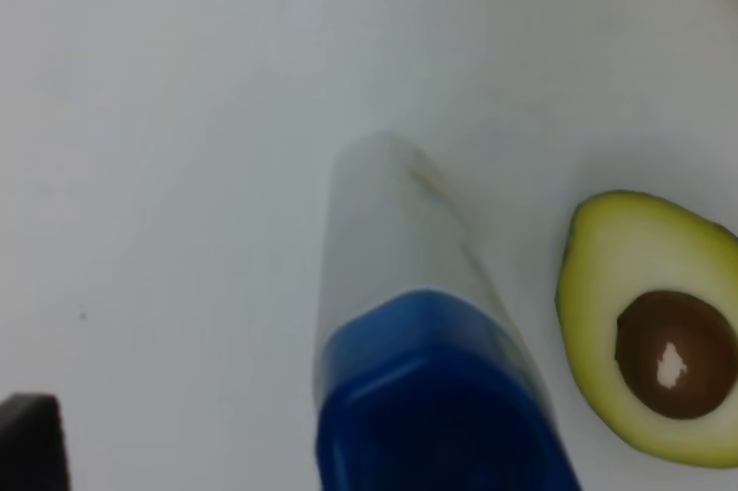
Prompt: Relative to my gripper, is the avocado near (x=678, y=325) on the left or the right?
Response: right

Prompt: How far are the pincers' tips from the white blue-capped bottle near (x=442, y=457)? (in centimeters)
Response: about 0.5 cm

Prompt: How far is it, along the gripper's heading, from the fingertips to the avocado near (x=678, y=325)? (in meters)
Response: about 0.115 m

